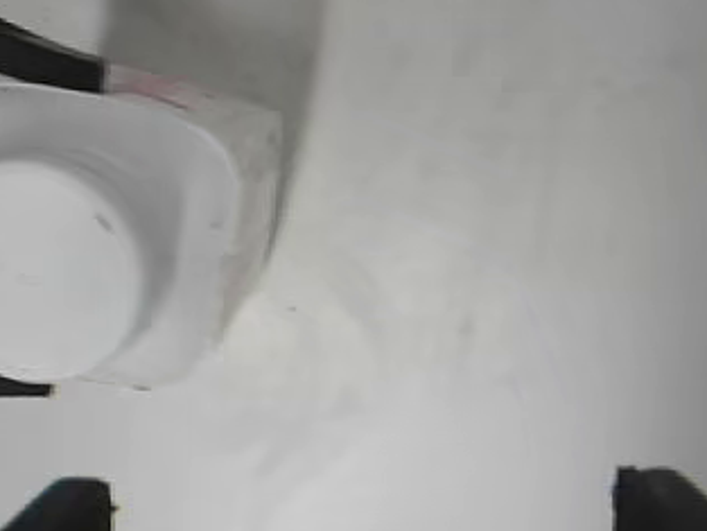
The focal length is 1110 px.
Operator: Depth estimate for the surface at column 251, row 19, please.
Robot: approx. 30.0 cm
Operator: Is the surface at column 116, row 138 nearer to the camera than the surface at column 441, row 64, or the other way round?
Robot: the surface at column 116, row 138
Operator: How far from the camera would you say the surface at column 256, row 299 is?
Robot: approx. 31.4 cm
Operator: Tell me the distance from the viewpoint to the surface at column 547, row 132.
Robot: approx. 29.8 cm
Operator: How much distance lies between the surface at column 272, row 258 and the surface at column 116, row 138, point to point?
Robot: approx. 10.9 cm
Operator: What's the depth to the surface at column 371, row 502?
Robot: approx. 32.2 cm
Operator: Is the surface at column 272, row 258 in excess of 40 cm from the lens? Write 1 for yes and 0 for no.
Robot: 0
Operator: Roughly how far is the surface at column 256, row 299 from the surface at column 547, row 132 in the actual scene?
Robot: approx. 9.3 cm
